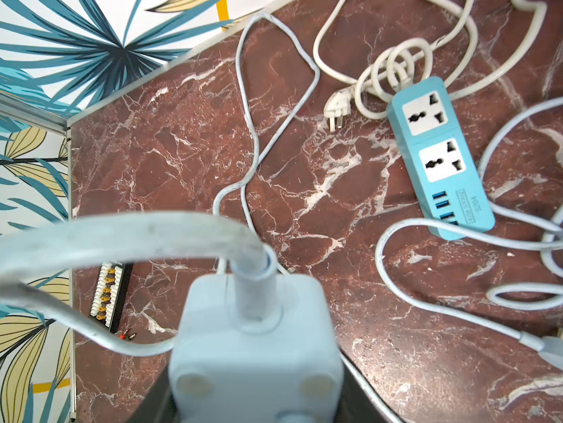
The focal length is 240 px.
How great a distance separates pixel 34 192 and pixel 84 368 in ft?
1.285

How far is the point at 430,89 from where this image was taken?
0.266m

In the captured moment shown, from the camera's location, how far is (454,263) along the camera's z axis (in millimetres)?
299

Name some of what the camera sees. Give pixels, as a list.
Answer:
- cord [68, 238]

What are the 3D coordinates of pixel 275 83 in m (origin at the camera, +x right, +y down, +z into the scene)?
(-0.012, -0.193, 0.382)

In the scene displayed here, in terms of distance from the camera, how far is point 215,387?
62 mm

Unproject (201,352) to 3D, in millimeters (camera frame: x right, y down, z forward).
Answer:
(-22, 35, 61)

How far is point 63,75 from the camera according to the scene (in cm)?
44.4

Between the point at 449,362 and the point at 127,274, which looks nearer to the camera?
the point at 449,362

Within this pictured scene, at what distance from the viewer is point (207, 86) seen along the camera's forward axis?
42.0 centimetres

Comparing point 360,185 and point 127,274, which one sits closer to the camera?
point 360,185

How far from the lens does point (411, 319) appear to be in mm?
305

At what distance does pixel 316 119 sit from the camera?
35.8cm

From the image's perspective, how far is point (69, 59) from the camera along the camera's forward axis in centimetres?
41.6

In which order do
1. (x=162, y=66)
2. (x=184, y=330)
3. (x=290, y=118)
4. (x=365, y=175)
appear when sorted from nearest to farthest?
1. (x=184, y=330)
2. (x=365, y=175)
3. (x=290, y=118)
4. (x=162, y=66)

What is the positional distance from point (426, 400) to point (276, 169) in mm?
322

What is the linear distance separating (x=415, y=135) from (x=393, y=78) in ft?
0.222

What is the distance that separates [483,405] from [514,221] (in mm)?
186
